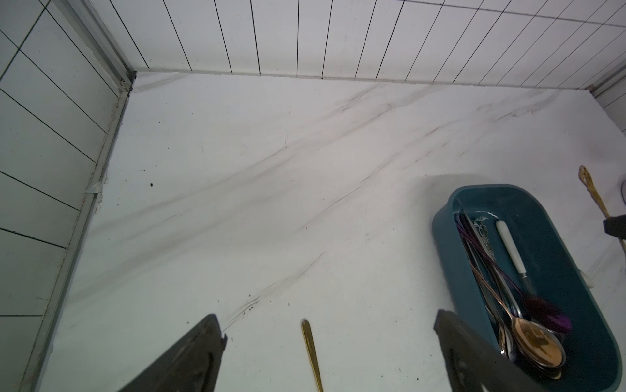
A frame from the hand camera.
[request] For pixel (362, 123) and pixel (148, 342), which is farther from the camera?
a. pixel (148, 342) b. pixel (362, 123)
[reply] b
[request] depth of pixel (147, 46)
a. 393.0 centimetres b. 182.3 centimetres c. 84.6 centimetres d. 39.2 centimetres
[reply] d
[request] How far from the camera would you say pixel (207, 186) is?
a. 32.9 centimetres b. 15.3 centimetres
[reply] a
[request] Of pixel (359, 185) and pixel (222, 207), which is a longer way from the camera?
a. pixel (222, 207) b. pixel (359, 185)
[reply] b
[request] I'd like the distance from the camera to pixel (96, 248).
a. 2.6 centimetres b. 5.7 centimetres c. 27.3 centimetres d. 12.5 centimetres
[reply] c
